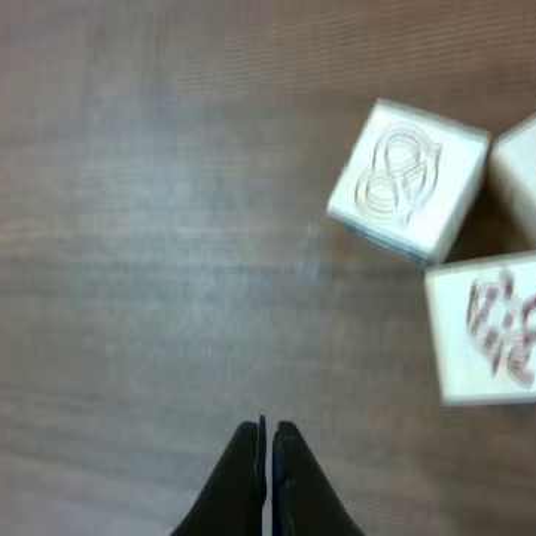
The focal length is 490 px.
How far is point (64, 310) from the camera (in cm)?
19.3
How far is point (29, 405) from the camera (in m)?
0.194
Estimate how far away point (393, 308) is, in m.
0.145
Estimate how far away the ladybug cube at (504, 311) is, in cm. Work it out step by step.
True size ≈ 3.1 cm
Opposite edges: (497, 258), (518, 401)
Size in the image = √((518 - 497)² + (401 - 258)²) = 145 px
Depth = focal length · true size / size in the image = 490 · 3.1 / 145 = 10.5 cm
